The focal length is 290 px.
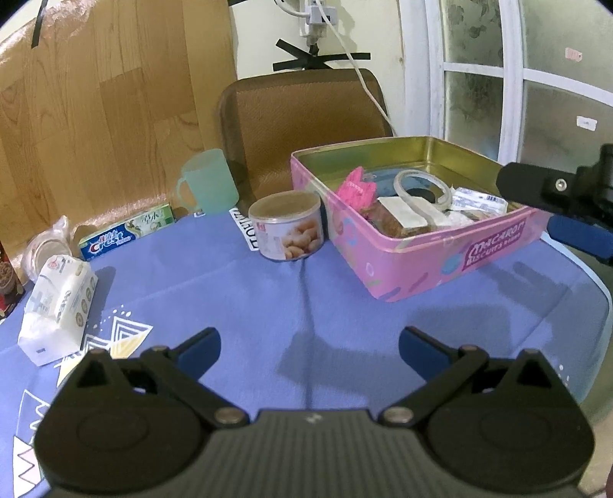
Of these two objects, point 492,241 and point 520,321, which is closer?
point 520,321

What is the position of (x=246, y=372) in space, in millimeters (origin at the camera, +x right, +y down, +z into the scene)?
(-53, 89, 212)

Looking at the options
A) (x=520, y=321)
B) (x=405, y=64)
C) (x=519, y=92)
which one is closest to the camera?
(x=520, y=321)

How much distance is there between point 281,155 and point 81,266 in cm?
41.5

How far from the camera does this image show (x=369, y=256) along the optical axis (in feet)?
0.832

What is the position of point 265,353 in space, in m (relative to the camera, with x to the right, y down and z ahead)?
(-0.040, 0.076, 0.227)

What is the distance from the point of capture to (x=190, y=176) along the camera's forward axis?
43.2 centimetres

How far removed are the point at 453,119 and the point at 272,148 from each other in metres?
0.443

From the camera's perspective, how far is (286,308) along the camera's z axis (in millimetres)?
268

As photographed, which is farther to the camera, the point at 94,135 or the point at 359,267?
the point at 94,135

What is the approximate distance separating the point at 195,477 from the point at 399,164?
22.76 inches

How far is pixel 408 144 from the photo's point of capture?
51.1cm

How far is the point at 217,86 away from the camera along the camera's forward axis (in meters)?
0.446

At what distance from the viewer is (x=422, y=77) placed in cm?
56.2

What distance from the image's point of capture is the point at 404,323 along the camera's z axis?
0.239m

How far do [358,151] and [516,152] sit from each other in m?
0.311

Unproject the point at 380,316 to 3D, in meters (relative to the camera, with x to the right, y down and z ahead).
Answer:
(0.060, 0.049, 0.249)

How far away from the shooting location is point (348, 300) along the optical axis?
0.270 meters

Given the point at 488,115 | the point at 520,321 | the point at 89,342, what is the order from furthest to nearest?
the point at 488,115 → the point at 89,342 → the point at 520,321

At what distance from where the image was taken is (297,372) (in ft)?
0.689

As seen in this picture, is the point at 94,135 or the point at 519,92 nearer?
the point at 519,92

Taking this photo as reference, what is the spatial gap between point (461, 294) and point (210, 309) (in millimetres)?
254

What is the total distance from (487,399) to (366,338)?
17.6cm
